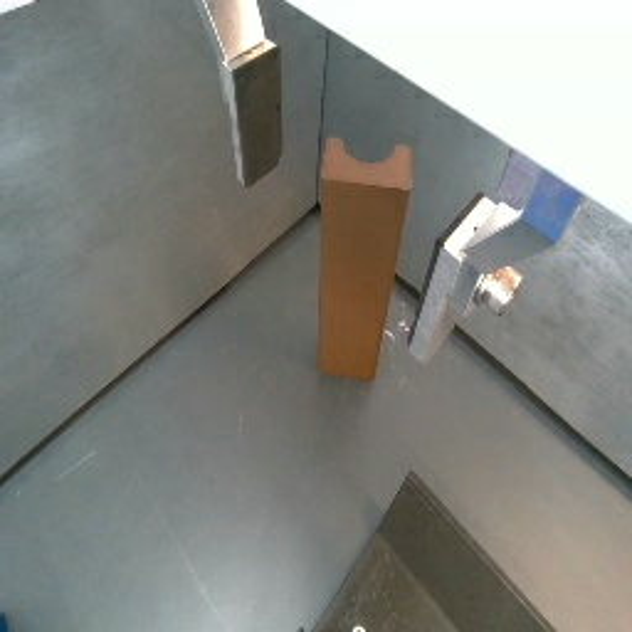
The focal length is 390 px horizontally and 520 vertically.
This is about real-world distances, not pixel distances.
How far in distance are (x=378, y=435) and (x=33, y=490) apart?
258mm

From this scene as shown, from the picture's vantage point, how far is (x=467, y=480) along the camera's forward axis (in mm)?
283

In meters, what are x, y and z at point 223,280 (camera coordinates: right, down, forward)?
(-0.079, -0.027, 0.358)

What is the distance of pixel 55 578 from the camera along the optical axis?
25.3cm

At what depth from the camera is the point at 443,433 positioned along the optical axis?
0.984 feet

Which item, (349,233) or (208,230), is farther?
(208,230)

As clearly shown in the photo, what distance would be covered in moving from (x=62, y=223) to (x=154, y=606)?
0.216m

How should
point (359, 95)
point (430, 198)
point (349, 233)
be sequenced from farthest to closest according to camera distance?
point (359, 95)
point (430, 198)
point (349, 233)

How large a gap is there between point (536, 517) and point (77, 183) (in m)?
0.386

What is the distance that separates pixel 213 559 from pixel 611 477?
0.954 ft

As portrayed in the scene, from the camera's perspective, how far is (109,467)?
0.288 m

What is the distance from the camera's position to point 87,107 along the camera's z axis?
29.7 cm

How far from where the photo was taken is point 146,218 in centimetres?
32.1

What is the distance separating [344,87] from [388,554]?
0.325 metres

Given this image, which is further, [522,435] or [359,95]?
[359,95]

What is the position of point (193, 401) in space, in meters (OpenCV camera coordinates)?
(-0.093, 0.050, 0.313)

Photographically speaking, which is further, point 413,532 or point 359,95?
point 359,95

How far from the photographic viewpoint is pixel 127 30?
1.014ft

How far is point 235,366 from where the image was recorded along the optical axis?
1.076ft

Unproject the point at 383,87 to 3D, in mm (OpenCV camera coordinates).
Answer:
(73, -167, 370)

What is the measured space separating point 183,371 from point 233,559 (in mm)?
123

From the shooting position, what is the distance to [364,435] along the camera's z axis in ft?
0.983

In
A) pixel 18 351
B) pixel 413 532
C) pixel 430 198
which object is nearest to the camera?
pixel 413 532
